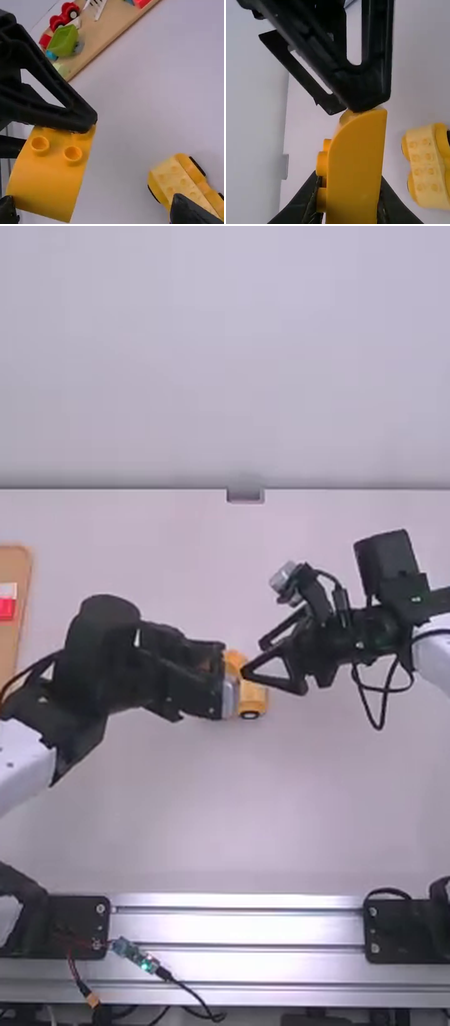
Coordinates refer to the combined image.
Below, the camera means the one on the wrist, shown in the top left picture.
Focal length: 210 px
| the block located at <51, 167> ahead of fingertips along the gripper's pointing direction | 0.3 inches |
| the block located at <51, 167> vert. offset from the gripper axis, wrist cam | Up 0.6 inches |
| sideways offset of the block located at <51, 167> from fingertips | Left 0.7 inches |
